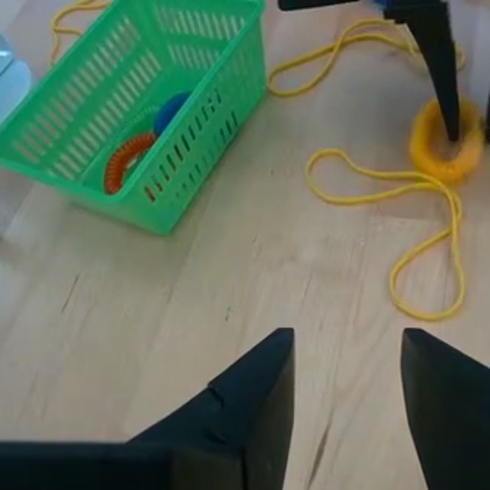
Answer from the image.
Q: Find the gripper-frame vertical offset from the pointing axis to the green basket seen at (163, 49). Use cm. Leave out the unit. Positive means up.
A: 8.7
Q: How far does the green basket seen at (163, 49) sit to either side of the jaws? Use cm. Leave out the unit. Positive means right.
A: -11.1
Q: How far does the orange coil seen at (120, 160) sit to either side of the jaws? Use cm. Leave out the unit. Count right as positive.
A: -12.2
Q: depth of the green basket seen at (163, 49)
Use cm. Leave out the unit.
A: 33.5
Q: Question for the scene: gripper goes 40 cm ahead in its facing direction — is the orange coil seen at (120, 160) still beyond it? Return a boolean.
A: false
